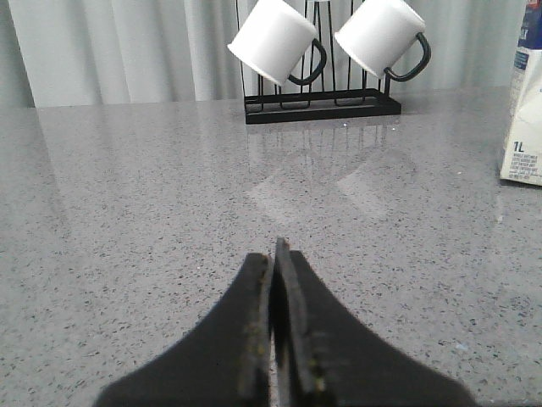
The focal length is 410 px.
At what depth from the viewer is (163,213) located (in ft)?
1.157

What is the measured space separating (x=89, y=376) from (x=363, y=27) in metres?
0.490

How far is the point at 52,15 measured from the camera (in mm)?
705

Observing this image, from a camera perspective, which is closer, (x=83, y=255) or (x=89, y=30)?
(x=83, y=255)

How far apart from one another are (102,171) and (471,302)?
0.376 meters

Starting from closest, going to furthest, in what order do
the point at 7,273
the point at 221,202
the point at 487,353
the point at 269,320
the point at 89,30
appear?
the point at 269,320, the point at 487,353, the point at 7,273, the point at 221,202, the point at 89,30

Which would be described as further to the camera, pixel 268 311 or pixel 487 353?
pixel 487 353

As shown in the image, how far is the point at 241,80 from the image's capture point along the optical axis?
0.771 metres

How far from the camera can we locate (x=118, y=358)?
0.208 meters

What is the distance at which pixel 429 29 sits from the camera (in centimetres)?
74.1

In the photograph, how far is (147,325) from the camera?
22.8 centimetres

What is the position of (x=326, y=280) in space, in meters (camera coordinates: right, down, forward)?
(0.034, 0.059, 0.256)

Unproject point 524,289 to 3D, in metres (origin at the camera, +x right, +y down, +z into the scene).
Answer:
(0.144, 0.059, 0.238)

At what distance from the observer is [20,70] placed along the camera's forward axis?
2.454 feet

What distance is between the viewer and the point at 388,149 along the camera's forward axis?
469 mm

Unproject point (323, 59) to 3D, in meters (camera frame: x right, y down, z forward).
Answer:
(0.071, -0.172, 0.574)

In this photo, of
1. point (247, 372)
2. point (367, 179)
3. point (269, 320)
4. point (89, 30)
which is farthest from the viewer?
point (89, 30)

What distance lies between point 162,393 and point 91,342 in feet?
0.619

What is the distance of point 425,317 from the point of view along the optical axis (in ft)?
0.726

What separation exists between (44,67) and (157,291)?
647 mm

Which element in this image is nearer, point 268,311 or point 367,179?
point 268,311

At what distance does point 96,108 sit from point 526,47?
0.670 meters
